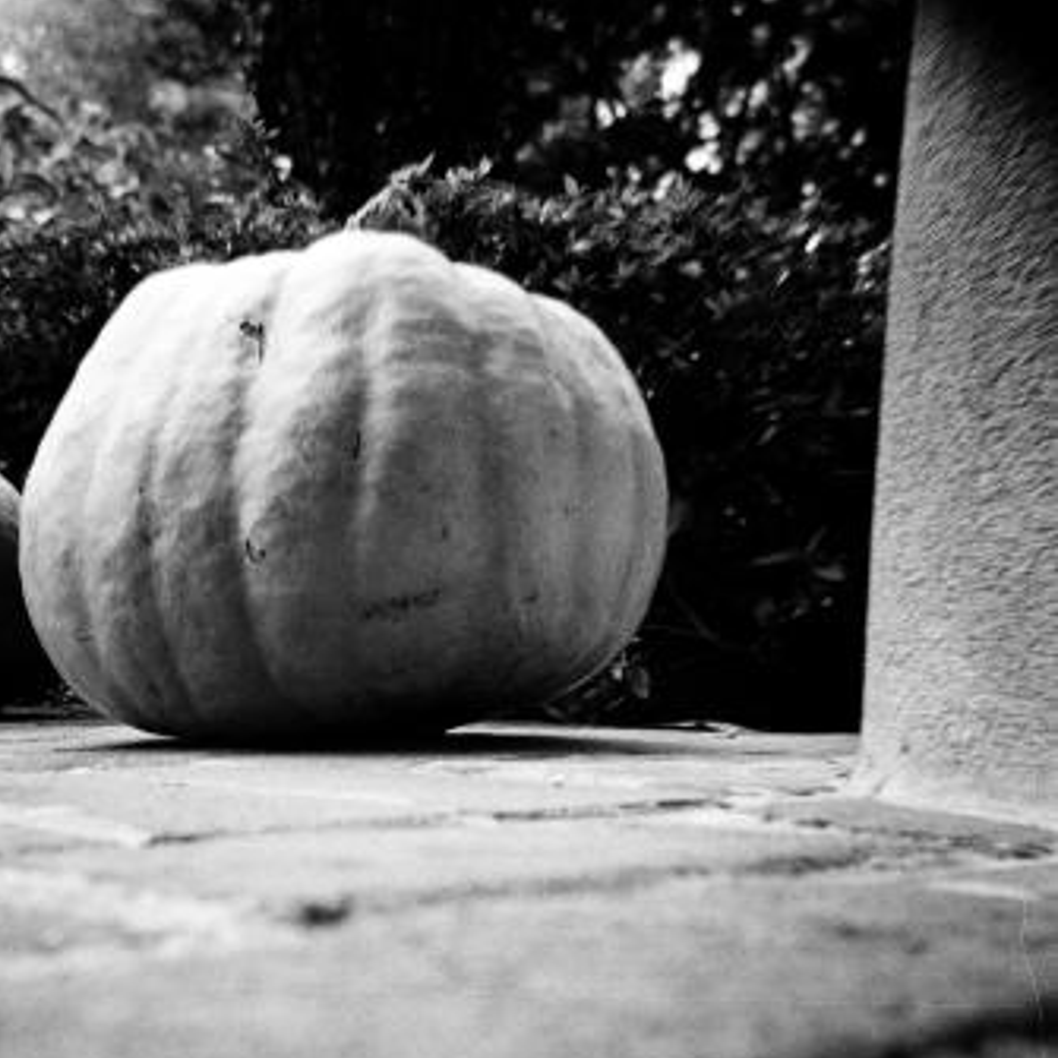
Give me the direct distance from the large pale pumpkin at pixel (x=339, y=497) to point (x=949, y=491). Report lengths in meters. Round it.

0.32 m

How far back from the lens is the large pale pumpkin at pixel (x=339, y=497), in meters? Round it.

Depth: 1.05 m.

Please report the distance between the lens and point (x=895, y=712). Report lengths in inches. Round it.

Point (x=895, y=712) sits about 33 in away.

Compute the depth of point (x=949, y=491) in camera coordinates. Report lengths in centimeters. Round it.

Somewhere near 81 cm.

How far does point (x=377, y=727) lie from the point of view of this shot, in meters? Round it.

It's 1.12 m away.

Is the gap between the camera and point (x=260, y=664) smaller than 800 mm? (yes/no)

no

